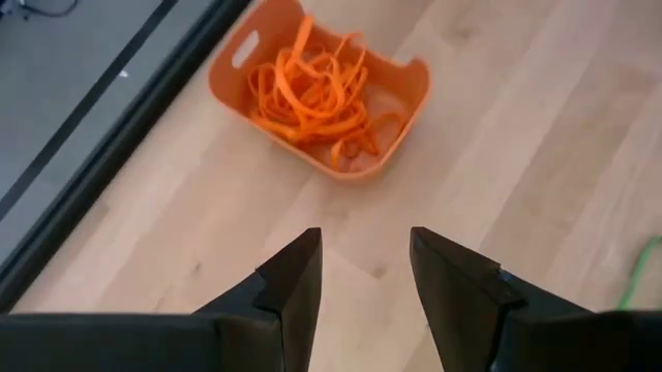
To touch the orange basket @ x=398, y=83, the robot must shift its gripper 0.04 meters right, 0.04 meters up and 0.18 meters forward.
